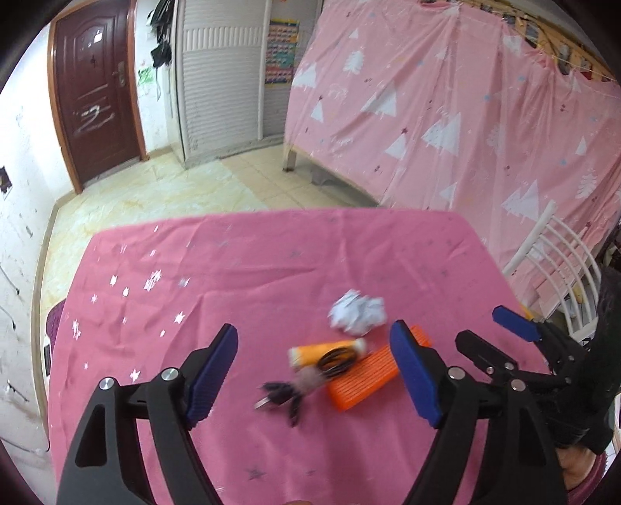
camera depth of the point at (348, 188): 1.59m
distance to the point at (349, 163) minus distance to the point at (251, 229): 1.06m
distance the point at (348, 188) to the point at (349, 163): 0.27m
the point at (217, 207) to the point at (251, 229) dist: 1.37m
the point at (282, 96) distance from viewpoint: 1.87m
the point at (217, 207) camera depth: 1.46m
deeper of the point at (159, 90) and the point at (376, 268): The point at (159, 90)
